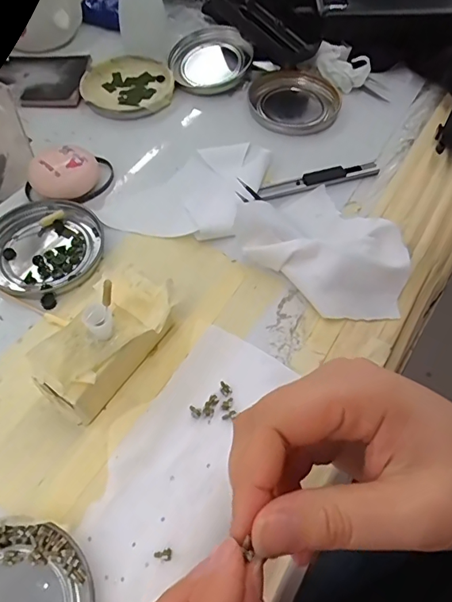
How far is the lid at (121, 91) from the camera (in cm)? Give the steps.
Opposite edges: (79, 87), (174, 87)
Physical size ≈ 8.4 cm
Size in pixels = 174 - 79 = 95 px
Focal length ≈ 460 px
Distance = focal length × physical size / size in pixels = 460 × 8.4 / 95 = 40.7 cm
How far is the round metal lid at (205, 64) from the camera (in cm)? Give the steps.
Opposite edges: (167, 59), (253, 59)
Physical size ≈ 7.7 cm
Size in pixels = 253 - 167 = 86 px
Distance = focal length × physical size / size in pixels = 460 × 7.7 / 86 = 41.2 cm
